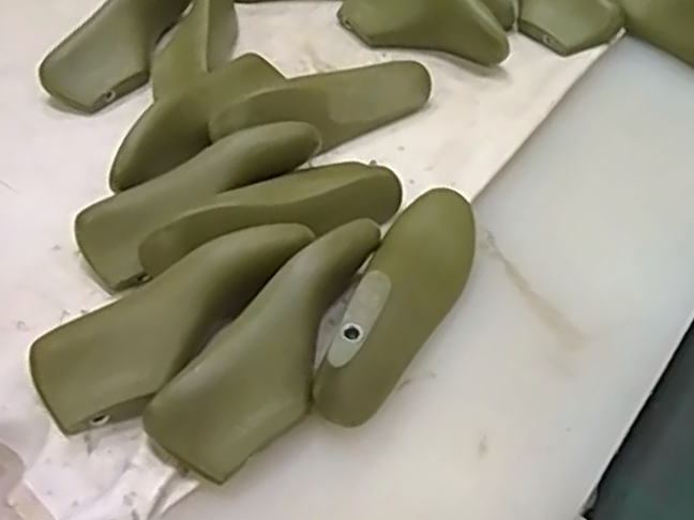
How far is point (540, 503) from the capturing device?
1.764ft

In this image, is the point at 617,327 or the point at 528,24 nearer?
the point at 617,327

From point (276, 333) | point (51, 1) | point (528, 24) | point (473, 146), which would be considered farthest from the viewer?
point (51, 1)

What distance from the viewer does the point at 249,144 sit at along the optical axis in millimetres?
736

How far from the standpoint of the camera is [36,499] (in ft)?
1.867

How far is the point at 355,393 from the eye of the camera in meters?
0.581

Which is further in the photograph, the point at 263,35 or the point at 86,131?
the point at 263,35

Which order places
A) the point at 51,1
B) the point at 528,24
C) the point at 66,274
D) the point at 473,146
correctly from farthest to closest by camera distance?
the point at 51,1
the point at 528,24
the point at 473,146
the point at 66,274

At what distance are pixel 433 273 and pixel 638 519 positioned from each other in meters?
0.249

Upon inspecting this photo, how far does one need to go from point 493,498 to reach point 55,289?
1.454 feet

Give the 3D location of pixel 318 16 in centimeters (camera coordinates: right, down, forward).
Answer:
(-3.9, -33.2, 101.0)

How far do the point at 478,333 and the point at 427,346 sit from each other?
4.7cm

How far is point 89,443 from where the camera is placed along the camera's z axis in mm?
594

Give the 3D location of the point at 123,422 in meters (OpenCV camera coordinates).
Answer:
(-0.182, 0.132, 0.605)

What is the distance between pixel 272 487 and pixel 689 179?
0.525 metres

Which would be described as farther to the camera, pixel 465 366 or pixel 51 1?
pixel 51 1

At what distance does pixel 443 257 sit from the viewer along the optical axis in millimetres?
638

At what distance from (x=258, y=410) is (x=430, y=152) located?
0.372 m

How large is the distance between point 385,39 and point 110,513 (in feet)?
2.169

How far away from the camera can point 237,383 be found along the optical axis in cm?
57.0

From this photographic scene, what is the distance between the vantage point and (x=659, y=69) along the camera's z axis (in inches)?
34.64

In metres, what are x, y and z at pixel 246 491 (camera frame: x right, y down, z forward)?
(-0.075, 0.174, 0.559)

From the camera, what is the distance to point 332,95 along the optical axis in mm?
805
